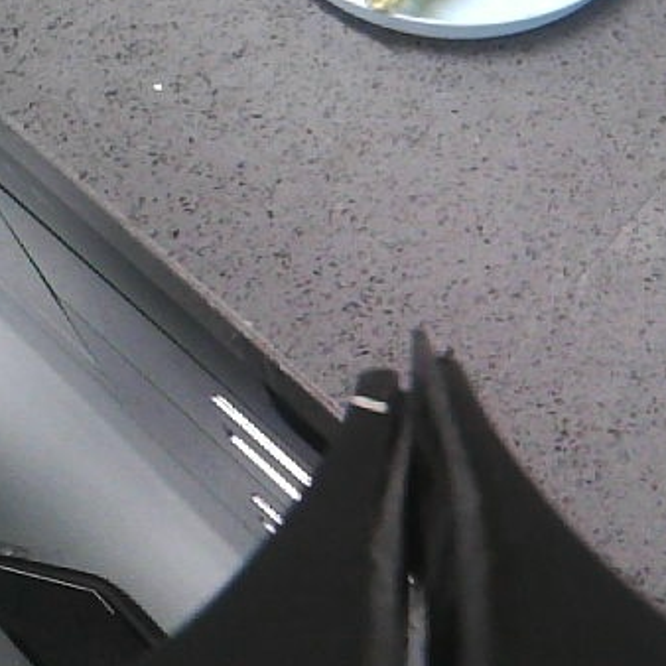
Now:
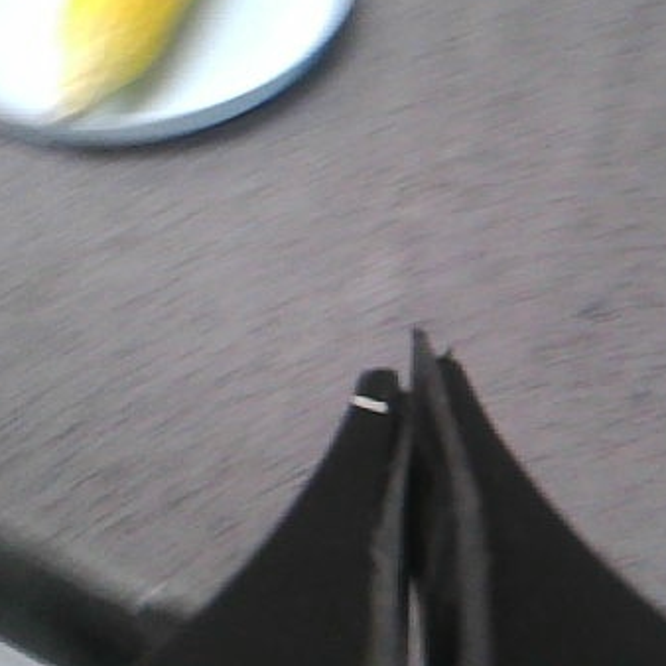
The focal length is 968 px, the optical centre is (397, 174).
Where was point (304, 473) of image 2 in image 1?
[549, 398]
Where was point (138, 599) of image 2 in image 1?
hidden
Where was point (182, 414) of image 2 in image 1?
[448, 315]
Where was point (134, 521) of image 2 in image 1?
hidden
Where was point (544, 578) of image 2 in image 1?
on the gripper
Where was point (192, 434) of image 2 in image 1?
[455, 335]
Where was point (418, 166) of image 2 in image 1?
out of view
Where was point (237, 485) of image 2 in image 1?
[489, 392]
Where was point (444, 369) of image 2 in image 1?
on the gripper
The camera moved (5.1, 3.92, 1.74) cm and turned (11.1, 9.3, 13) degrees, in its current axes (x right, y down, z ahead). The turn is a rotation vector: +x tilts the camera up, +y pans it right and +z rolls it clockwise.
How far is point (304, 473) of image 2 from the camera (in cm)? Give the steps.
Same point in image 1: (549, 398)
Lens distortion: small
With the camera's turn undone = (549, 398) rotated by (-11.1, -9.3, -13) degrees = (466, 576)
Disparity in x = 466 − 304 = 162 px
Pixels from centre = 466 − 397 = 69 px
Depth = (focal length × move right − pixels from centre × move ahead) / disparity = (968 × 5.1 − 69 × 1.74) / 162 = (4936.8 − 120.06) / 162 = 4816.74 / 162 = 29.7 cm
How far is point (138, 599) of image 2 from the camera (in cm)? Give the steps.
Same point in image 1: hidden, so can't triangulate
Depth by eye ≈ 27.1 cm
